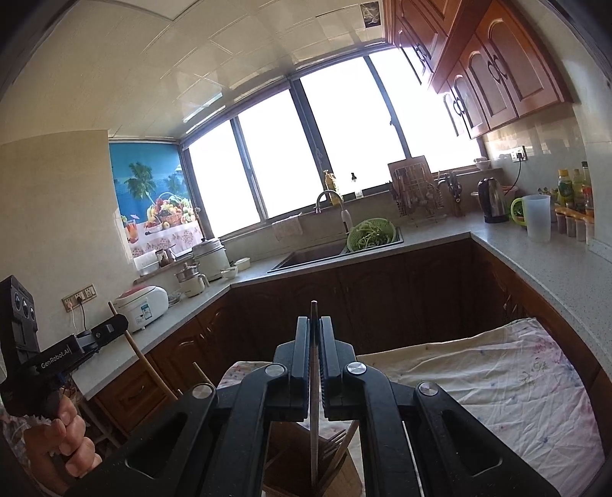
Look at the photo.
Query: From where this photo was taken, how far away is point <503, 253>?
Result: Point <503, 253> sits about 0.61 m away.
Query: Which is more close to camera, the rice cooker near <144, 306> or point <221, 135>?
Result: The rice cooker near <144, 306> sits closer.
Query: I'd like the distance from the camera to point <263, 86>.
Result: Close to 1.64 m.
